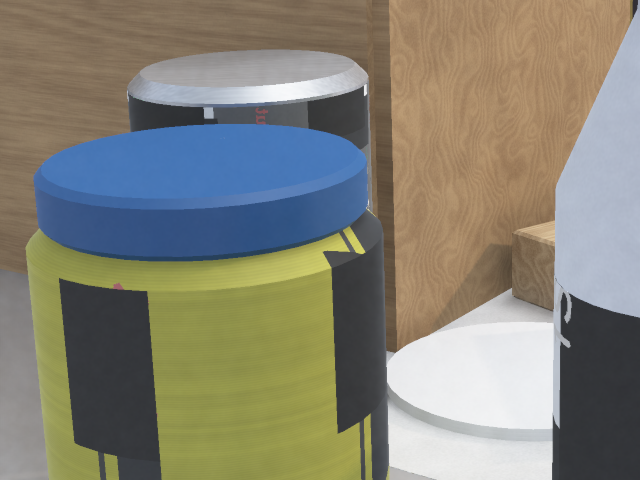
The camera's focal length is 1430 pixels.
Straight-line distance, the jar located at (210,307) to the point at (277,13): one hundred ninety-seven millimetres.
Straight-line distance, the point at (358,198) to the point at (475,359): one hundred fifty-six millimetres.
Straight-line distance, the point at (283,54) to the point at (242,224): one hundred fifty millimetres.
